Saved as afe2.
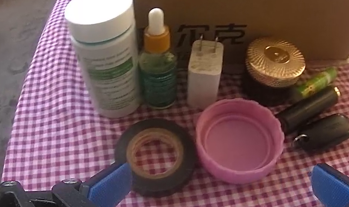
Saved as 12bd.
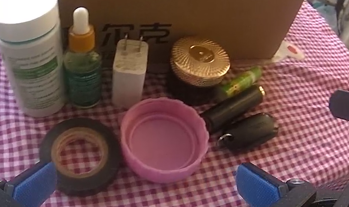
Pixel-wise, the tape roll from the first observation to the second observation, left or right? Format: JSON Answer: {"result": "left"}
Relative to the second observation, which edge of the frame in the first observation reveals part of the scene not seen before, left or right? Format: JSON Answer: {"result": "left"}
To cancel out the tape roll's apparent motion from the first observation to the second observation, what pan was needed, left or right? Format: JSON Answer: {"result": "left"}
